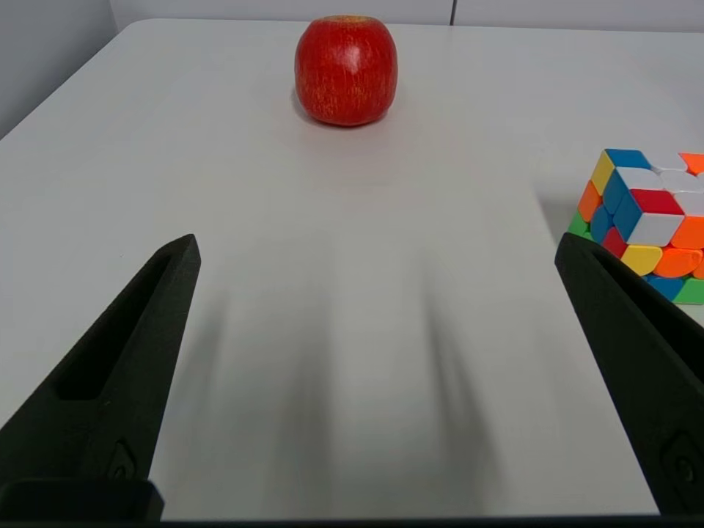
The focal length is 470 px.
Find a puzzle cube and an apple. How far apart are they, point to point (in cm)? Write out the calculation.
Puzzle cube: at (669, 211), depth ≈ 20.1 cm
Apple: at (346, 52), depth ≈ 32.2 cm
Difference in the image plane ≈ 18.6 cm
Depth difference = 32.2 − 20.1 = 12.1 cm
Straight-line distance = √(difference in the image plane² + depth difference²) = √(18.6² + 12.1²) = 22.2 cm
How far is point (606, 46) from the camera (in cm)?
52.2
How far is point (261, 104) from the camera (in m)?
0.396
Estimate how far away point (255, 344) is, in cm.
21.0
